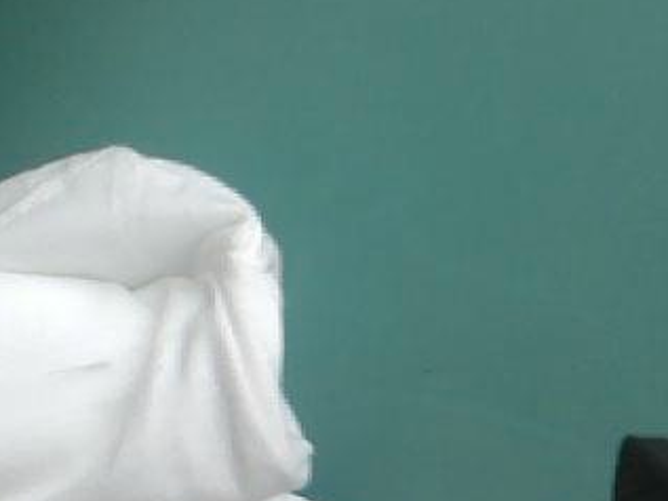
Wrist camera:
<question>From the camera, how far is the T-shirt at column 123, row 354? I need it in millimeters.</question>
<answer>209 mm from the camera.</answer>
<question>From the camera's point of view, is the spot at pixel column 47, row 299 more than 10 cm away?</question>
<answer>yes</answer>
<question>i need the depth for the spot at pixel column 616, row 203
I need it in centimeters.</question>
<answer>Looks like 25.1 cm.</answer>
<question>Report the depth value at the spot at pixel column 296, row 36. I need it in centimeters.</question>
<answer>It's 24.6 cm away.</answer>
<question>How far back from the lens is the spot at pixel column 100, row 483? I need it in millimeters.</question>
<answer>I'd say 203 mm.</answer>
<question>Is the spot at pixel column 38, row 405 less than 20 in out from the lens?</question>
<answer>yes</answer>
